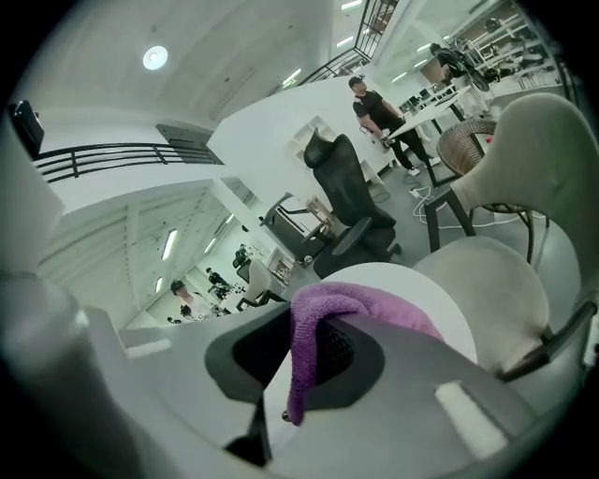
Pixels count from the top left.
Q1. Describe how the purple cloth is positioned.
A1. The purple cloth is draped over the gripper and hangs down in front of it.

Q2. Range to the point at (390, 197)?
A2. About 1.81 m

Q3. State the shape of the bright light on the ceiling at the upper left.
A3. Round

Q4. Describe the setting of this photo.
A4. It is a large, bright indoor workspace with white walls, office chairs, tables and a railed upper level.

